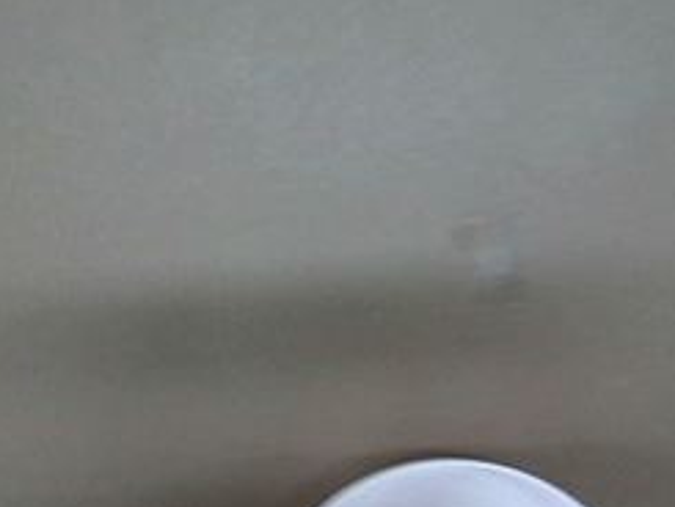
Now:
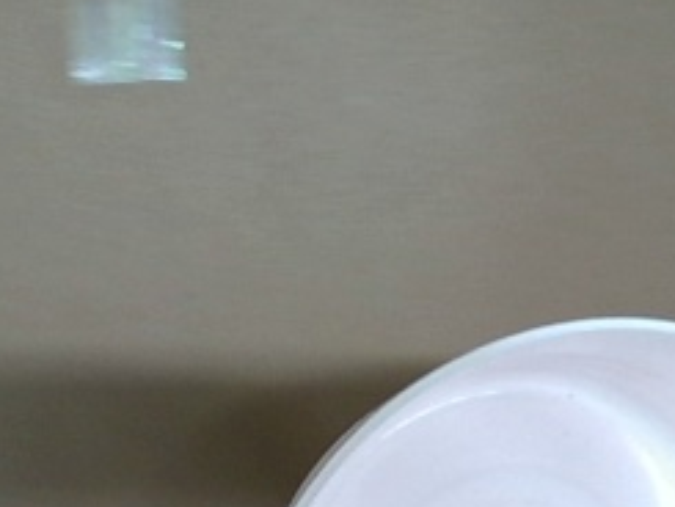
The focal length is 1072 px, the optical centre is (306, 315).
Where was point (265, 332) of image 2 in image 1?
[597, 454]
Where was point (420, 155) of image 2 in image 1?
out of view
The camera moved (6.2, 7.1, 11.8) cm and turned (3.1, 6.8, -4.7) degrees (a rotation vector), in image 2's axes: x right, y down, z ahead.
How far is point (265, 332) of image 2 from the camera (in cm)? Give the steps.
Same point in image 1: (597, 454)
Lens distortion: small
Corrected for the turn = (597, 454) rotated by (-3.1, -6.8, 4.7) degrees = (452, 527)
Parallax in y = 527 - 332 = 195 px
Pixels from centre = 527 - 315 = 212 px
Depth = (focal length * move down - pixels from centre * move ahead) / parallax = (1072 * 7.1 - 212 * 11.8) / 195 = (7611.2 - 2501.6) / 195 = 5109.6 / 195 = 26.2 cm
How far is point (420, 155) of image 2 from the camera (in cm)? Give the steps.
Same point in image 1: out of view, so can't triangulate
Depth ~ 25.9 cm
